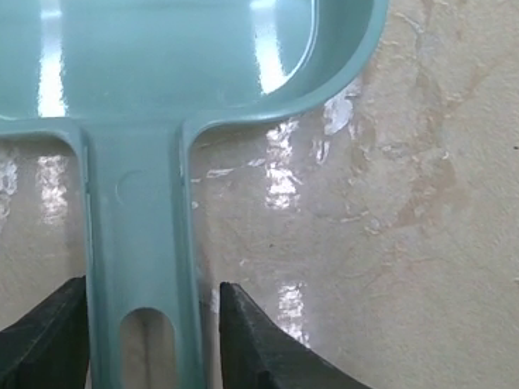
Q: How far are you from the dustpan handle at (144, 286)? Measure from the fingertips. [centimeters]
A: Approximately 1.4 centimeters.
